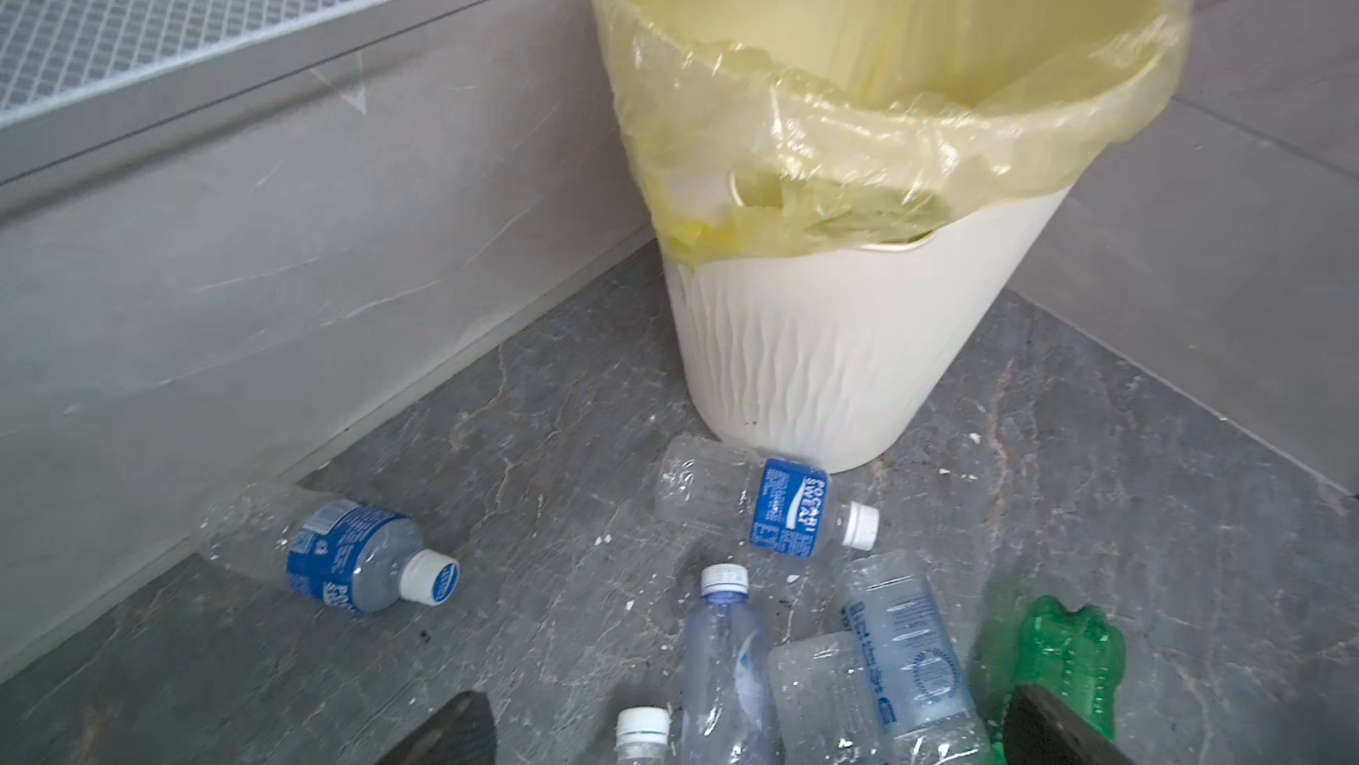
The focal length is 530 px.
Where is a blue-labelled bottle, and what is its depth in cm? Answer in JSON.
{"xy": [739, 491], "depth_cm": 37.1}
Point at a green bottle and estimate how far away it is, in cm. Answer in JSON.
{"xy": [1062, 651], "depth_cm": 33.2}
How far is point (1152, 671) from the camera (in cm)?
38.1
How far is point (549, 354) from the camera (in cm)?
49.4
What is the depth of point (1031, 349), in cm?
52.6
